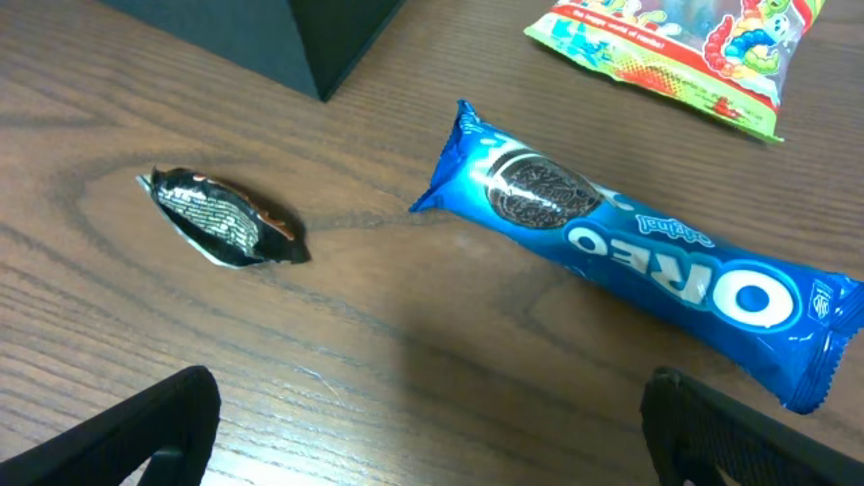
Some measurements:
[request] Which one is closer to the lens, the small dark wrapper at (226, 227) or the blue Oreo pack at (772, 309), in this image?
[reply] The blue Oreo pack
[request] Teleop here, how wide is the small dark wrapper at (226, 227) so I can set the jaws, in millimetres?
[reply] About 33mm
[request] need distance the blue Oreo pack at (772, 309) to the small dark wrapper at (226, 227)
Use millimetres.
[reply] About 221mm
